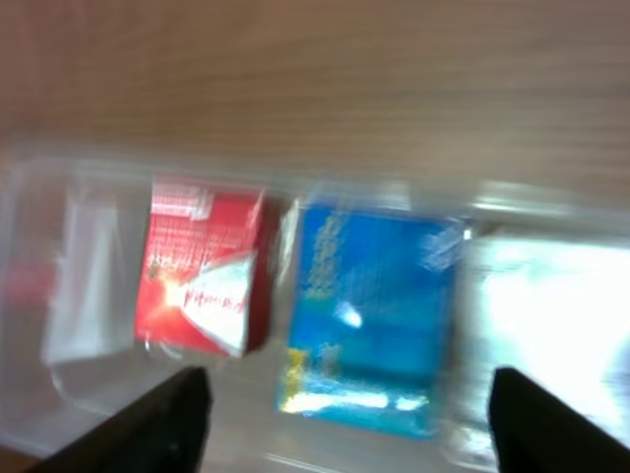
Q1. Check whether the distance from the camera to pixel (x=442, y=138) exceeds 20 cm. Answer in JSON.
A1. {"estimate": true}

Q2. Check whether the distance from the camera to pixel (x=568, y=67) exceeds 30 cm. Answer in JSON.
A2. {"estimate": false}

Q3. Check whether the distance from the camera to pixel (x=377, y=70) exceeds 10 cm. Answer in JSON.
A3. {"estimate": true}

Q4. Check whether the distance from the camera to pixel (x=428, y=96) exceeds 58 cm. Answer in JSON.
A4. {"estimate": false}

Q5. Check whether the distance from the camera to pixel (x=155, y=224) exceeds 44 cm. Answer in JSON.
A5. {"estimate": false}

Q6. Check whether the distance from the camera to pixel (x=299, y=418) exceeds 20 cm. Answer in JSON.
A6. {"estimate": true}

